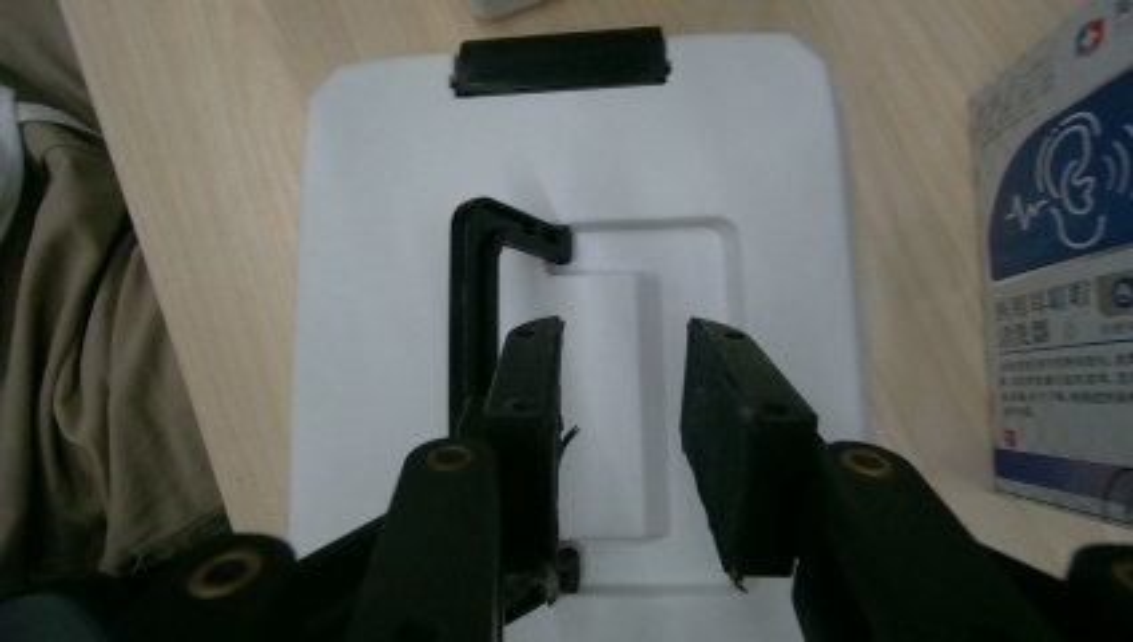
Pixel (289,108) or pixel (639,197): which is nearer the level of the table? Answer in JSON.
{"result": "pixel (289,108)"}
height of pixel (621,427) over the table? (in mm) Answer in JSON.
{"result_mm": 26}
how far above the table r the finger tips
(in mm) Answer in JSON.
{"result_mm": 90}
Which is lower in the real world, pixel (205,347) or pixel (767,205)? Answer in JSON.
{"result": "pixel (205,347)"}
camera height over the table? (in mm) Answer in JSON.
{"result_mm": 203}
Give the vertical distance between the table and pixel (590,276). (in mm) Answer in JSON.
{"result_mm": 27}
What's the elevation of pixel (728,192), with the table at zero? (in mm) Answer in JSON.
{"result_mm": 27}
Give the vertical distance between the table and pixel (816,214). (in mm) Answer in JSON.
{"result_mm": 28}
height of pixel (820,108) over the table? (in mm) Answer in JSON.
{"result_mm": 29}
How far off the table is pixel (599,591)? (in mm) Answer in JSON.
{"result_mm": 26}
